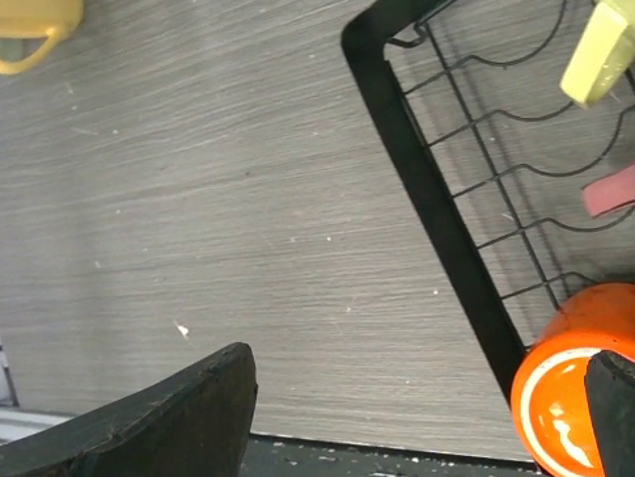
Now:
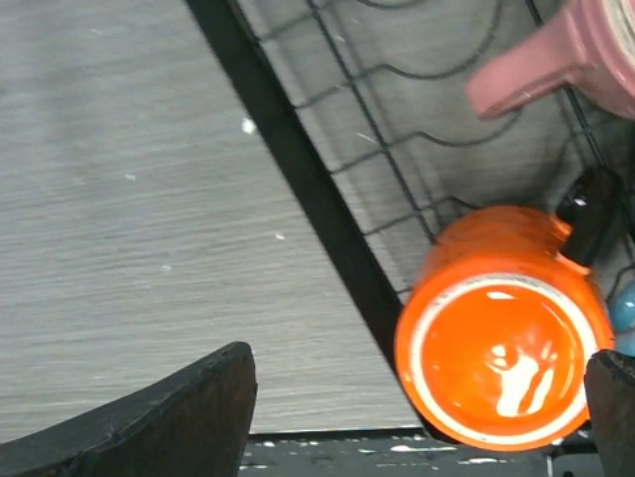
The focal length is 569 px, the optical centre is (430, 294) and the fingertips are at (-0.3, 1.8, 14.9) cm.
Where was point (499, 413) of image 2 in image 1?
[591, 460]
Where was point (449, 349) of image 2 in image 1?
[552, 403]
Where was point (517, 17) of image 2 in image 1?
out of view
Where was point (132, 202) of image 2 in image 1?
[328, 258]
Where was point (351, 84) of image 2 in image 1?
[496, 178]
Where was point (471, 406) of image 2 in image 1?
[569, 452]
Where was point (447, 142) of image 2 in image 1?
[572, 227]
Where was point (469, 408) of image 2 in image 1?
[567, 453]
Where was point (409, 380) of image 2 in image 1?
[520, 424]
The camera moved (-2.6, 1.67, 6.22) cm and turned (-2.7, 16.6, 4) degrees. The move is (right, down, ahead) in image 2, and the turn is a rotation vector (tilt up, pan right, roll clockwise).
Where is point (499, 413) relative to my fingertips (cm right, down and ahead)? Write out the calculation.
Match in image 1: (591, 460)
Lens distortion: small
With the camera's turn undone = (591, 460) rotated by (2.7, -16.6, -4) degrees = (431, 420)
Parallax in x = 431 - 499 = -68 px
Pixels from centre = 431 - 430 = 1 px
Depth = (focal length * move right - pixels from centre * move ahead) / parallax = (569 * (-2.6) - 1 * 6.22) / (-68) = (-1479.4 - 6.22) / (-68) = -1485.62 / (-68) = 21.8 cm
Right of the camera = (x - centre x) * depth / focal length = (499 - 430) * 21.8 / 569 = 2.6 cm
Down from the camera = (y - centre y) * depth / focal length = (413 - 294) * 21.8 / 569 = 4.6 cm
Offset = (right, down, depth) - fingertips = (2.6, 4.6, 21.8) - (-0.3, 1.8, 14.9) = (2.9, 2.8, 6.9) cm
Between the fingers? no
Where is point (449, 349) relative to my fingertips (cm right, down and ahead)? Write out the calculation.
Match in image 1: (552, 403)
Lens distortion: small
With the camera's turn undone = (552, 403) rotated by (2.7, -16.6, -4) degrees = (391, 370)
Parallax in x = 391 - 449 = -58 px
Pixels from centre = 391 - 430 = -39 px
Depth = (focal length * move right - pixels from centre * move ahead) / parallax = (569 * (-2.6) - (-39) * 6.22) / (-58) = (-1479.4 - (-242.58)) / (-58) = -1236.82 / (-58) = 21.3 cm
Right of the camera = (x - centre x) * depth / focal length = (449 - 430) * 21.3 / 569 = 0.7 cm
Down from the camera = (y - centre y) * depth / focal length = (349 - 294) * 21.3 / 569 = 2.1 cm
Offset = (right, down, depth) - fingertips = (0.7, 2.1, 21.3) - (-0.3, 1.8, 14.9) = (1.0, 0.3, 6.4) cm
Between the fingers? no
